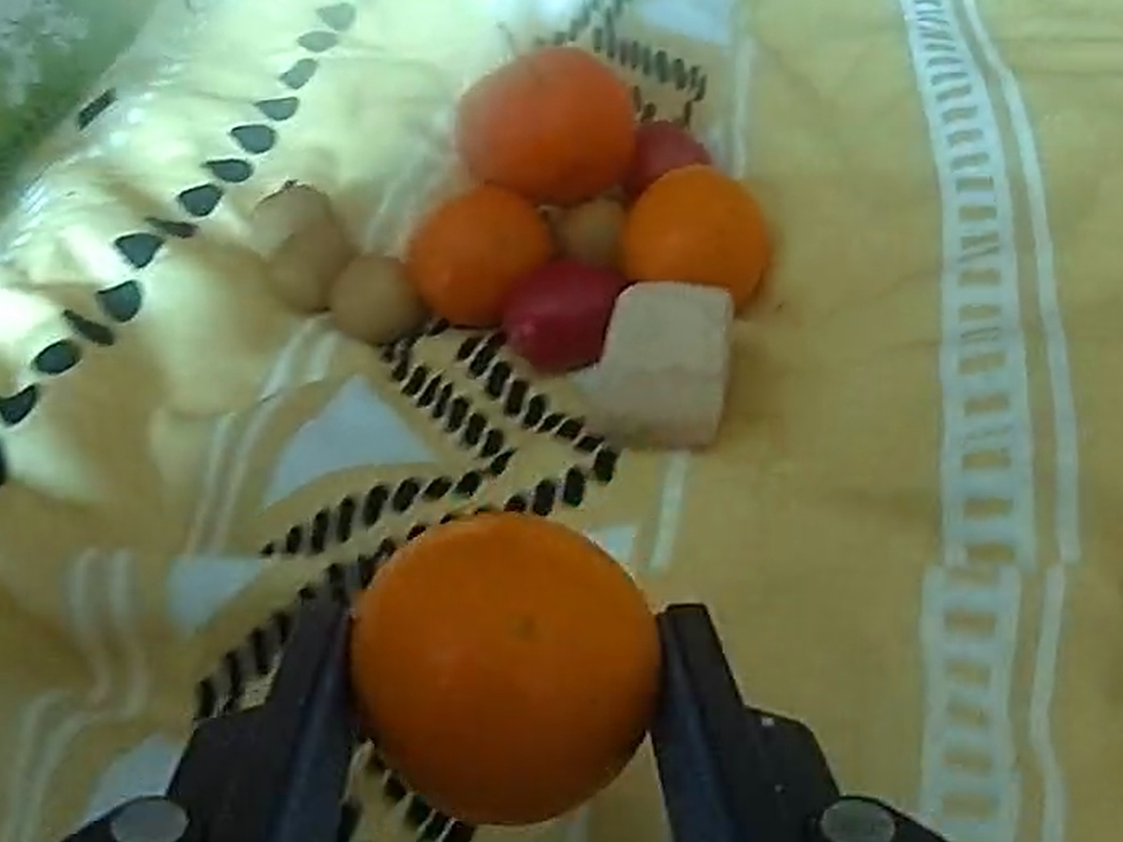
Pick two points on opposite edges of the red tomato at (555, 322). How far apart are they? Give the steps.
Real span ~ 2.7 cm
Edges: (539, 371), (575, 263)
Span in the image = sqrt((575 - 539)**2 + (371 - 263)**2) = 114 px
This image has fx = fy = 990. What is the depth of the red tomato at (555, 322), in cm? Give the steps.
Distance = focal length * real span / span in the image = 990 * 2.7 / 114 = 23.4 cm
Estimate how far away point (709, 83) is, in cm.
27.9
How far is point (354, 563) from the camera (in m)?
0.194
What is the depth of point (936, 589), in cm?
16.4
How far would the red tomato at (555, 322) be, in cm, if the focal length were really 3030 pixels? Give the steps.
Distance = focal length * real span / span in the image = 3030 * 2.7 / 114 = 71.8 cm
